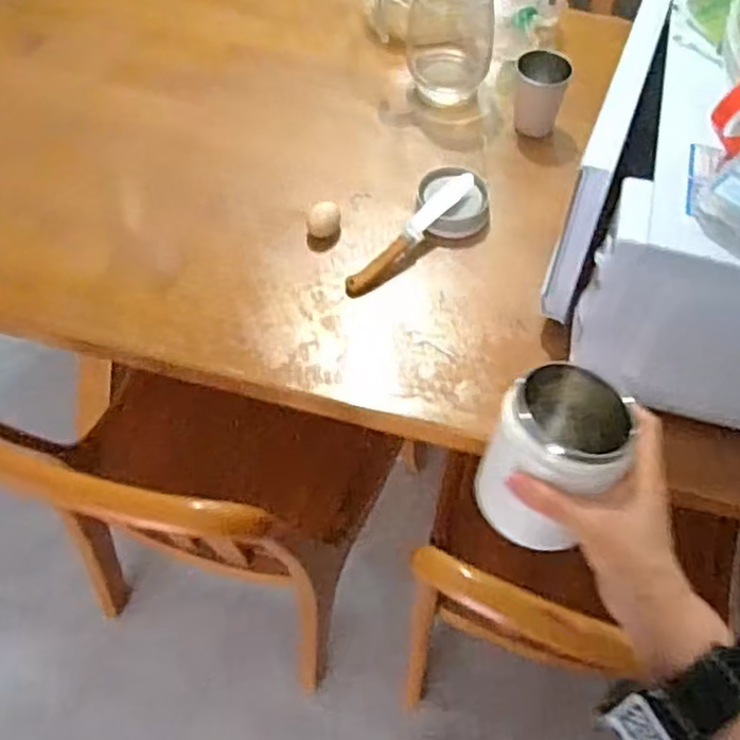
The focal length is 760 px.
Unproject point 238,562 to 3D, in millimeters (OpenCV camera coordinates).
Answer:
(-171, 252, 1088)

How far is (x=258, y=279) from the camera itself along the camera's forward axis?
2.986ft

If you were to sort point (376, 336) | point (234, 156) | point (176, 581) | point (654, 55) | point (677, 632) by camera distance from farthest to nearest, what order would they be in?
point (176, 581), point (234, 156), point (376, 336), point (654, 55), point (677, 632)

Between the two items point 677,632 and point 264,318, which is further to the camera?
point 264,318

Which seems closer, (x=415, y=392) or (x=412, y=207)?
(x=415, y=392)

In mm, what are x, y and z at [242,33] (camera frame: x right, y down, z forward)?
(-198, -539, 1175)

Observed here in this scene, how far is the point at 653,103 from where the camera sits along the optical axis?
725mm

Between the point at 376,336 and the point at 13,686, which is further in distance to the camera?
the point at 13,686

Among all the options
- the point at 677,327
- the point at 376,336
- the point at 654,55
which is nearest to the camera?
the point at 677,327

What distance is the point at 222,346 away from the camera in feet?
2.85

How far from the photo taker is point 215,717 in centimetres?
139.9

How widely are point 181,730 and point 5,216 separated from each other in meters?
0.90

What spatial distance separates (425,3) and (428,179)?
25.3cm

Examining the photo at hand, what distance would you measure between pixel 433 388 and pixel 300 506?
1.461 ft

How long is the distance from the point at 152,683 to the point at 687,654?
1.15 meters

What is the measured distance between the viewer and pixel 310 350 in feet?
2.84

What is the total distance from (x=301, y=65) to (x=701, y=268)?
730 millimetres

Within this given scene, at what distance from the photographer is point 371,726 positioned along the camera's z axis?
1406 millimetres

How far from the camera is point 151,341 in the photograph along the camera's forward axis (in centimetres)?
88.3

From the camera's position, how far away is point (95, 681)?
4.677 ft

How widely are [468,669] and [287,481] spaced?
482 mm

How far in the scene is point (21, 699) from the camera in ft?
4.74

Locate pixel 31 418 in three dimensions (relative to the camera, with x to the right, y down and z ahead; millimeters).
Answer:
(-741, 91, 1802)
